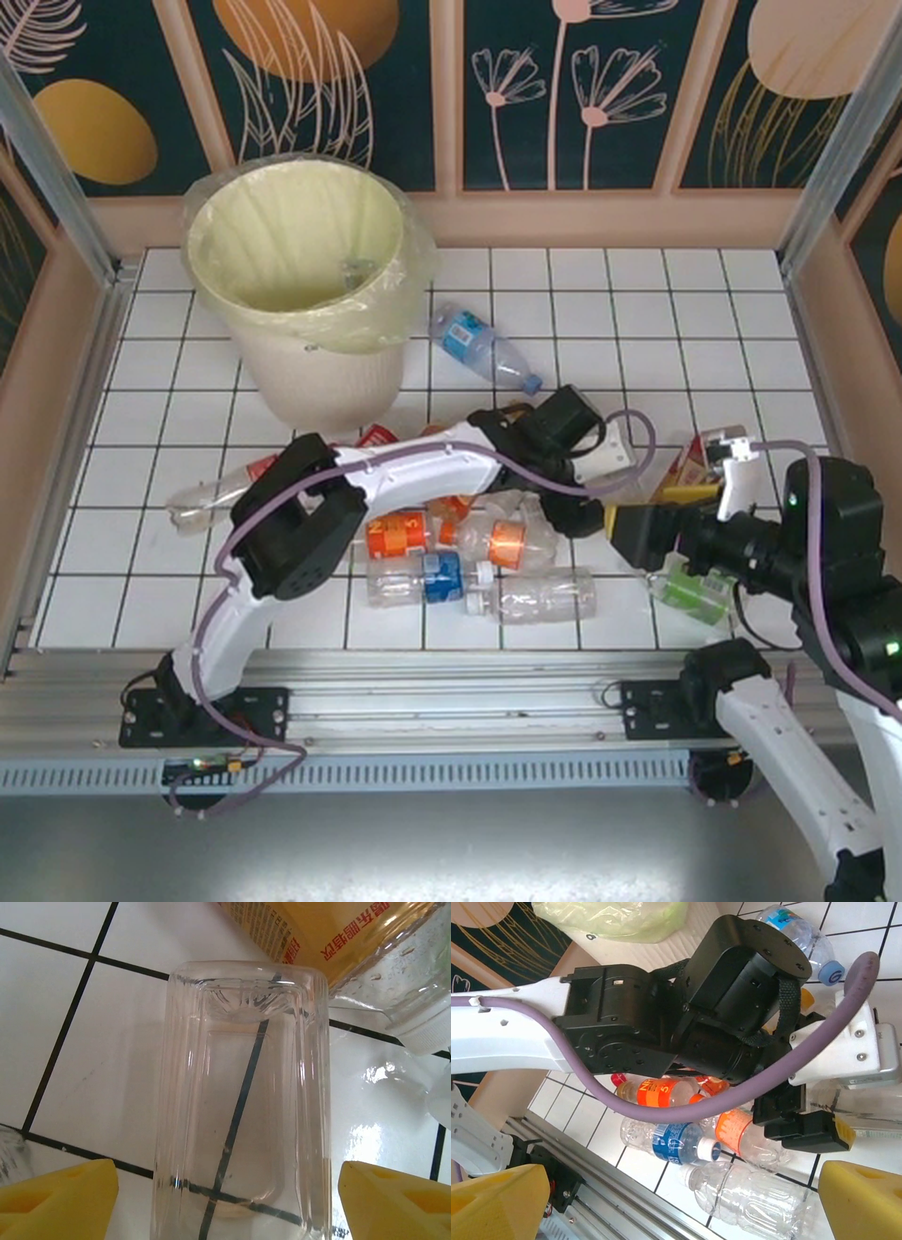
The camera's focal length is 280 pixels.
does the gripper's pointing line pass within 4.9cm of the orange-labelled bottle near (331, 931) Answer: No
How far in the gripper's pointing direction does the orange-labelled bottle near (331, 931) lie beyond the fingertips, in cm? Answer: 3.9
